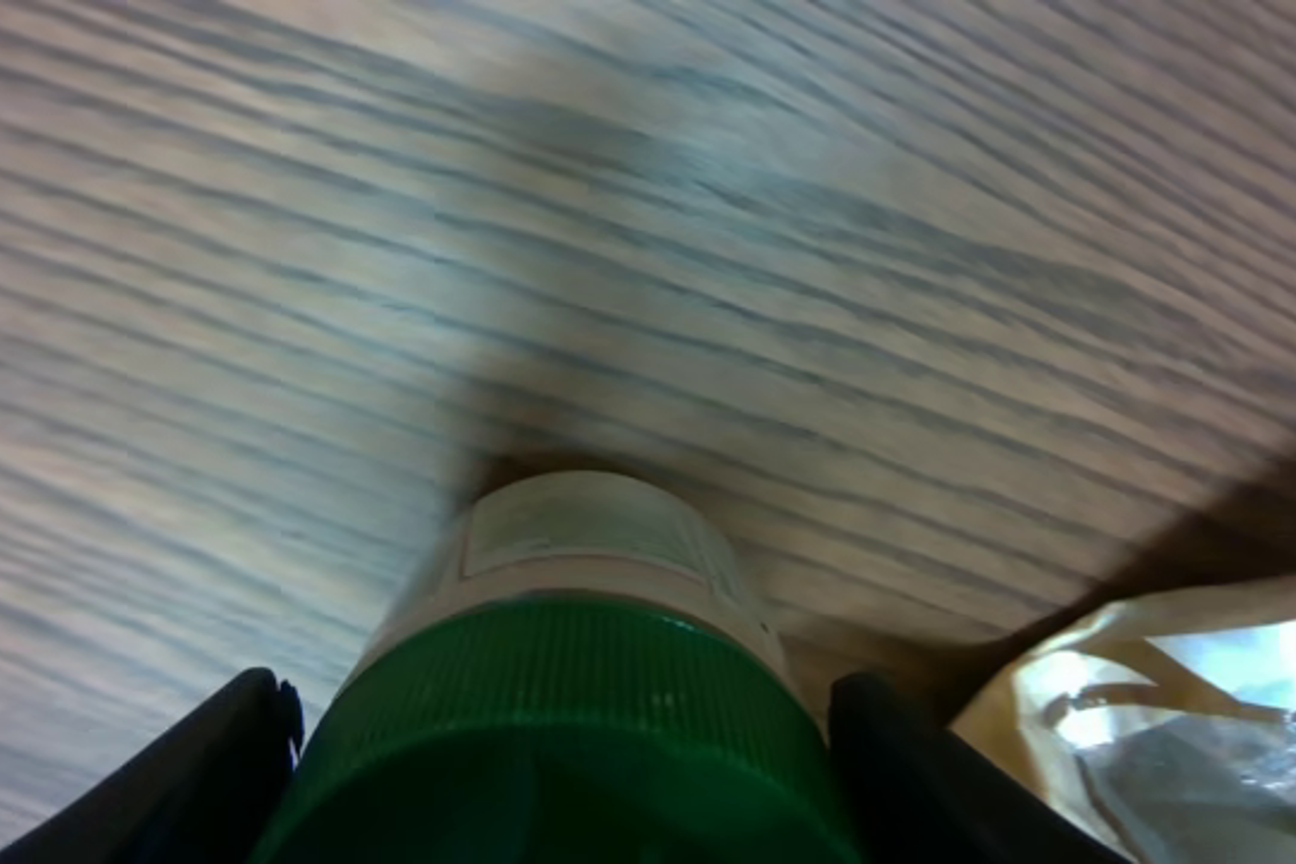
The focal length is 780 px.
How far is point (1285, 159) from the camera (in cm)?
14.4
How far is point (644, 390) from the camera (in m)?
0.154
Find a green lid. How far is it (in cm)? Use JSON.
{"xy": [565, 730], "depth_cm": 6.8}
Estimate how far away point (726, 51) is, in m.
0.138
